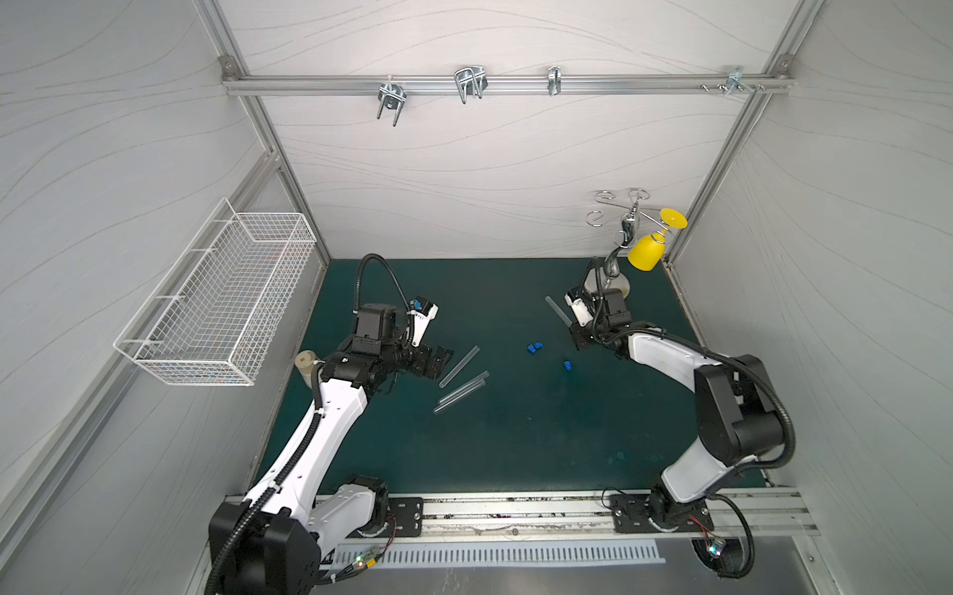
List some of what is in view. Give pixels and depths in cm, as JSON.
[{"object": "aluminium crossbar rail", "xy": [692, 84], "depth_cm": 83.0}, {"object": "white slotted cable duct", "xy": [388, 555], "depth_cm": 70.9}, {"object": "aluminium base rail", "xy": [789, 534], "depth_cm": 73.7}, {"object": "white wire basket", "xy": [228, 294], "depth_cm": 72.7}]
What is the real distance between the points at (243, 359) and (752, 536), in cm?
99.2
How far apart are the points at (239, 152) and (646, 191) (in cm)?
104.5
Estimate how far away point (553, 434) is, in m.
0.87
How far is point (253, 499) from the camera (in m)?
0.40
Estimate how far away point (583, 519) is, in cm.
75.3
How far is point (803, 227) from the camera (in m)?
0.78
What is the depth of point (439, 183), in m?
1.05
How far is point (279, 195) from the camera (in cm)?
99.7
